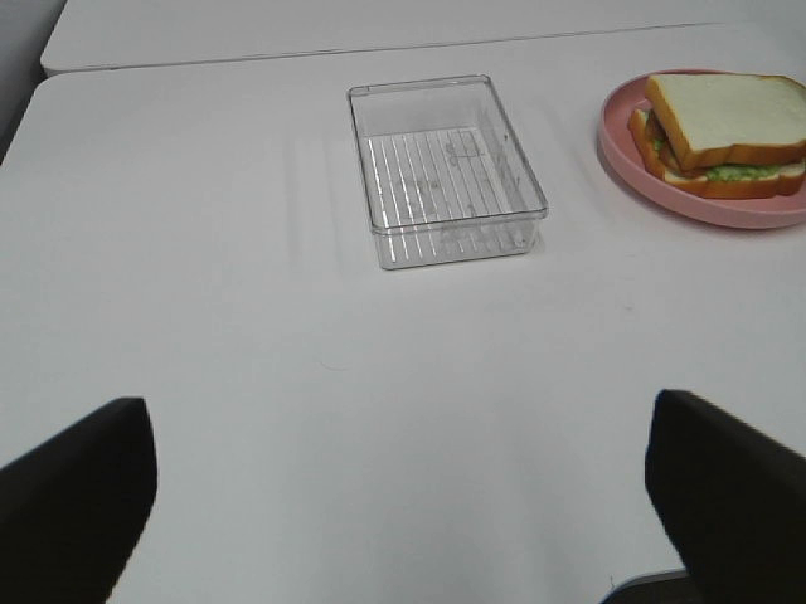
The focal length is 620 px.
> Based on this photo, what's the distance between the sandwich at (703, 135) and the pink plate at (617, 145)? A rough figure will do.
~8 cm
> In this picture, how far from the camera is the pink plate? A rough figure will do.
~57 cm
